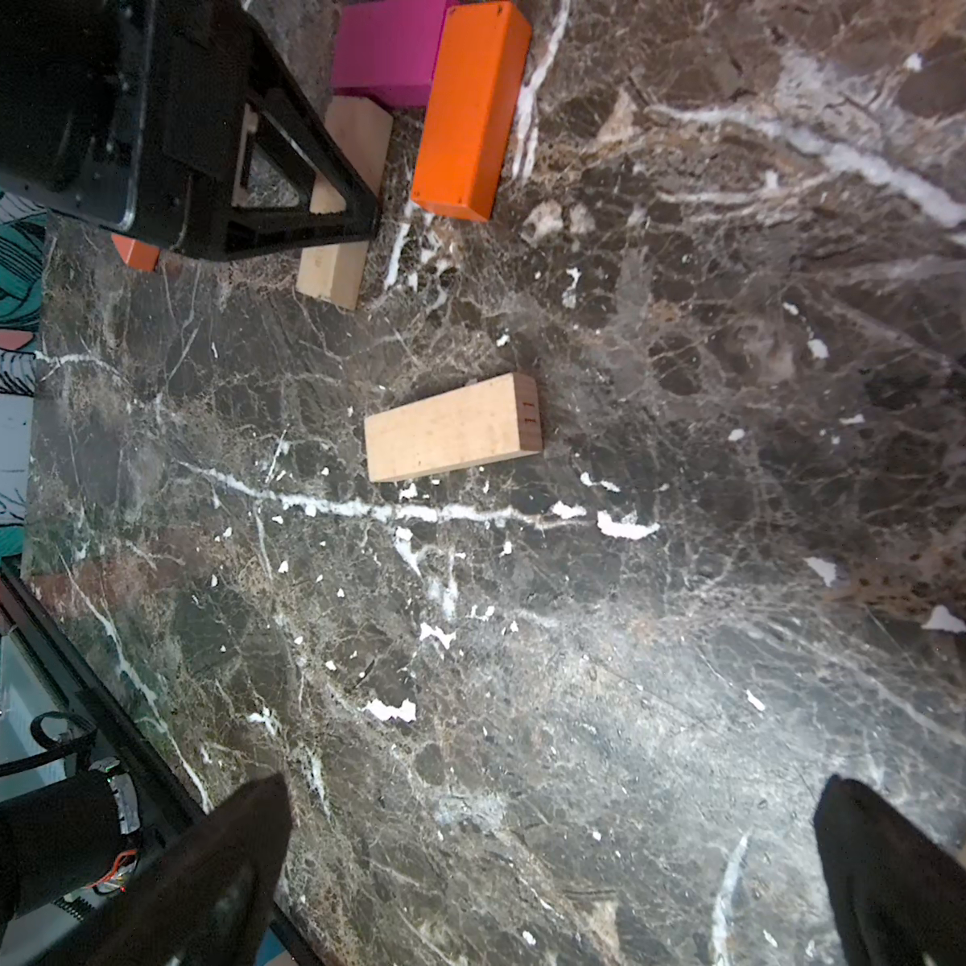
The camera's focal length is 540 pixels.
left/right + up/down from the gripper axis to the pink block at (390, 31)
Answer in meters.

Aligning the claw with the pink block at (390, 31) in gripper coordinates takes 0.061 meters to the left and 0.143 meters up.

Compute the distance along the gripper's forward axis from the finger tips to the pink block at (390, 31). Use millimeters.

193 millimeters or so.

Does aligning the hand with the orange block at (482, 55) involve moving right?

No

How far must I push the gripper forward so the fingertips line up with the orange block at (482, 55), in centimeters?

16.2 centimeters ahead.

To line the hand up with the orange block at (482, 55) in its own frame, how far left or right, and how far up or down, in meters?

Move the gripper 0.024 meters to the left and 0.131 meters up.

